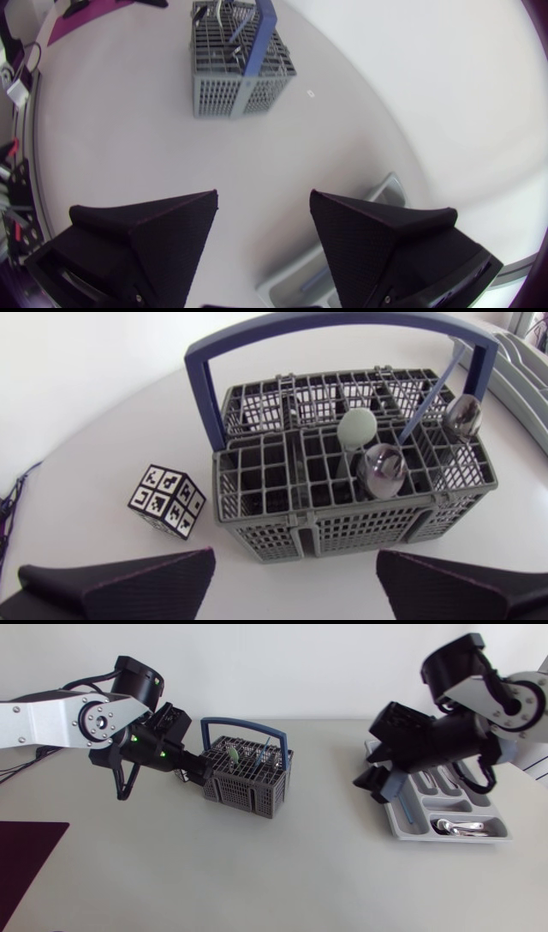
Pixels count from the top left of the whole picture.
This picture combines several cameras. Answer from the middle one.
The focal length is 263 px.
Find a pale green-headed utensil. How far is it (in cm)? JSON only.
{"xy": [355, 421], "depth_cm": 14.6}
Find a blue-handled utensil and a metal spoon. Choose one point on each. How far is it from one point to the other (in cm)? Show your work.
Blue-handled utensil: pixel (415, 419), depth ~ 17.9 cm
Metal spoon: pixel (382, 470), depth ~ 15.0 cm
Difference across the image ~ 5.6 cm
Depth difference = 17.9 - 15.0 = 2.9 cm
Total distance = sqrt(difference across the image**2 + depth difference**2) = sqrt(5.6**2 + 2.9**2) = 6.3 cm
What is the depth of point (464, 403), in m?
0.17
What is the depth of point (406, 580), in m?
0.08
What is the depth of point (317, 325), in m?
0.12
